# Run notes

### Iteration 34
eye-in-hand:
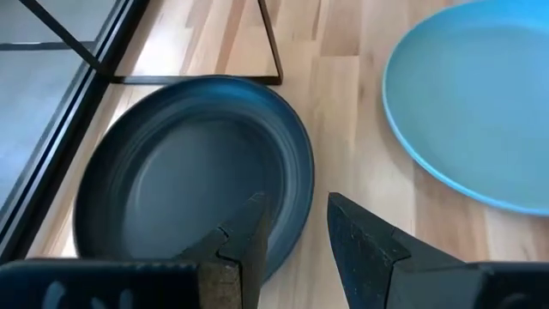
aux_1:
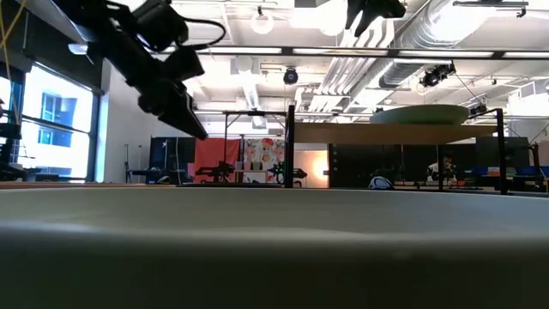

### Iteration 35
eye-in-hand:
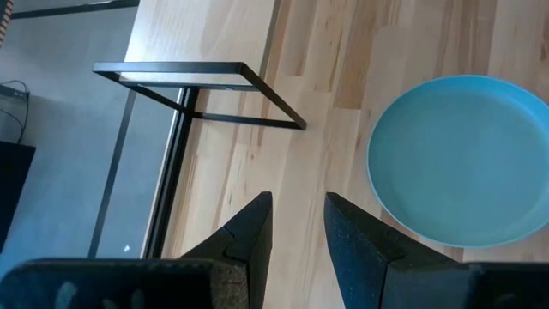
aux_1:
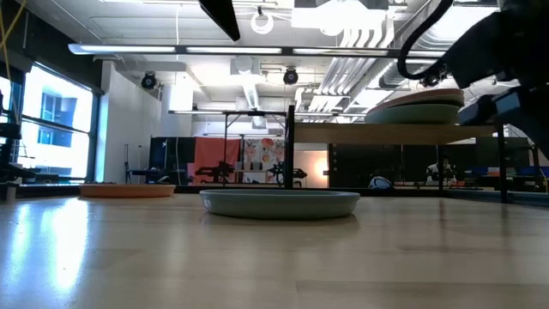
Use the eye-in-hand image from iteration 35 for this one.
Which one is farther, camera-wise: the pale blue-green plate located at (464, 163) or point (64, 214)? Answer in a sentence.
Point (64, 214) sits farther back.
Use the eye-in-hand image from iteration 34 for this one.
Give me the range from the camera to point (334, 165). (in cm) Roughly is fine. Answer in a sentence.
The depth is 22 centimetres.
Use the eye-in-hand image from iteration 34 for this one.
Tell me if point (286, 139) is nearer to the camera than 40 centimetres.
Yes
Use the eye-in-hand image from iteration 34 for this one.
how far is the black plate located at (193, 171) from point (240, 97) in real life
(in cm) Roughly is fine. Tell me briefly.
Estimated: 8 centimetres.
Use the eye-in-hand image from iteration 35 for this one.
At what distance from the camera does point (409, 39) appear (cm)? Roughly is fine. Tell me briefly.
Around 36 centimetres.
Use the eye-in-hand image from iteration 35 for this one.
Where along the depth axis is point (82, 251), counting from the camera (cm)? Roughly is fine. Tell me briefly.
Approximately 180 centimetres.
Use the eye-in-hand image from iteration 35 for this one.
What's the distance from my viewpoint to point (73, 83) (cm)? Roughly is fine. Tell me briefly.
Depth: 216 centimetres.
